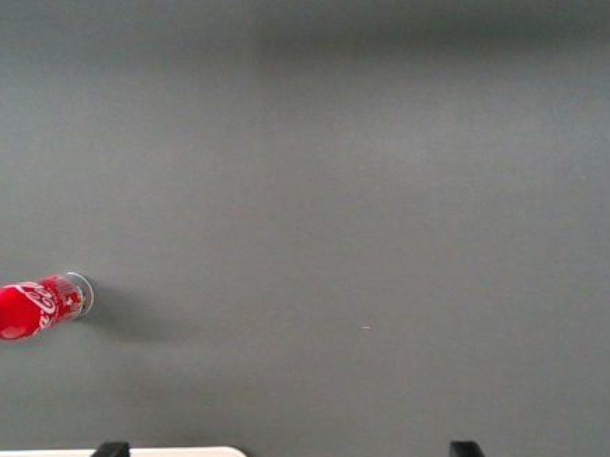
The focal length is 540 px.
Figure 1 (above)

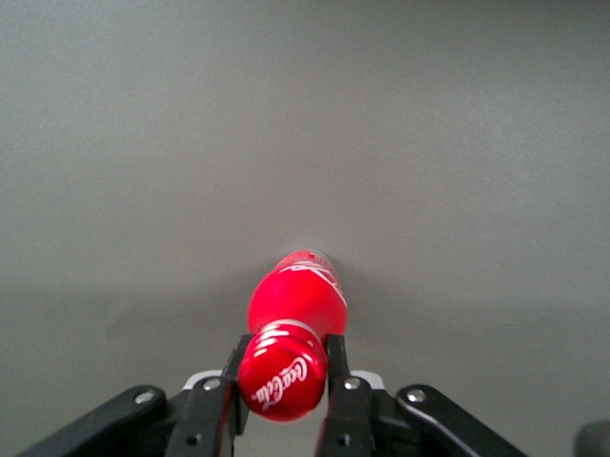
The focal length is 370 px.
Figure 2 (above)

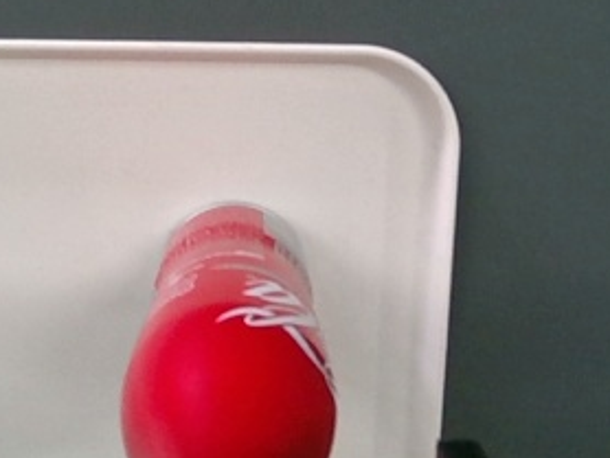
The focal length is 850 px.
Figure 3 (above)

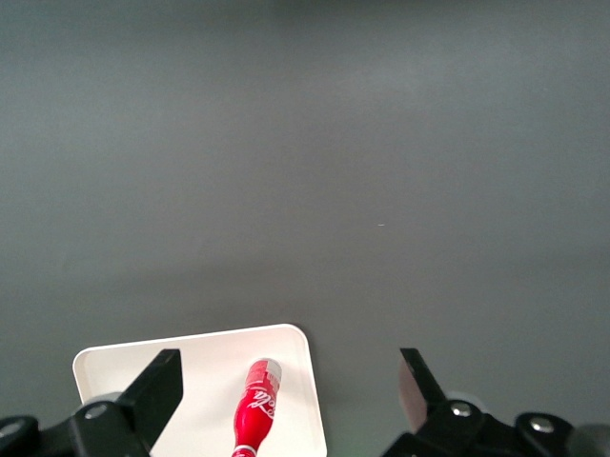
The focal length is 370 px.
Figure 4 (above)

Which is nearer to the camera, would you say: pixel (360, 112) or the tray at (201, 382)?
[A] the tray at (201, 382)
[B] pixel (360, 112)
B

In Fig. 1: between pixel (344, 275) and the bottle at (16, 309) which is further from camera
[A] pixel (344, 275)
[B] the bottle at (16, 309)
A

